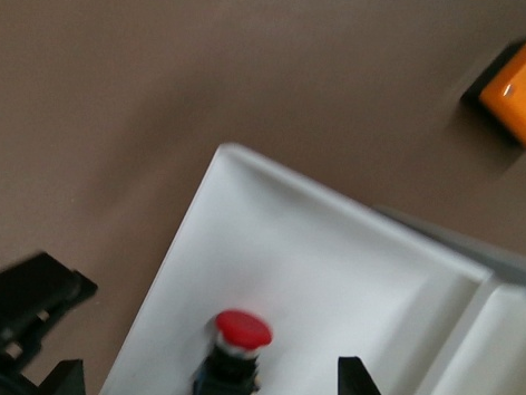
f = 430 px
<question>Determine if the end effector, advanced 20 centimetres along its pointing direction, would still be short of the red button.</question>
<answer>no</answer>
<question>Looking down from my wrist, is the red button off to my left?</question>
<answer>no</answer>
